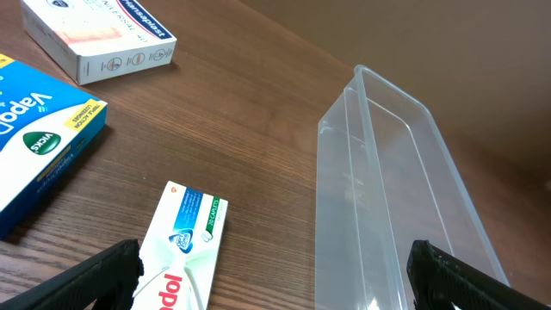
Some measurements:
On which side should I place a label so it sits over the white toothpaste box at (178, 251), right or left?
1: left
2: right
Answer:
1
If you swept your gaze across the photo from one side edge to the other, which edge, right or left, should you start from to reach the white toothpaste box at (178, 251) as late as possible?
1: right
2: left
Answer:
1
